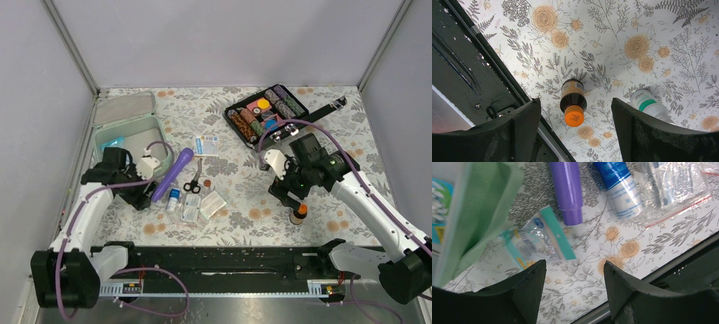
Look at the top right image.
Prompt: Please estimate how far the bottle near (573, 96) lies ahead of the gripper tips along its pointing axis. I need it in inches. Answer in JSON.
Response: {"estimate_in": 2.0}

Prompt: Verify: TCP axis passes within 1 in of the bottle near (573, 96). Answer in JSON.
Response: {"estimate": false}

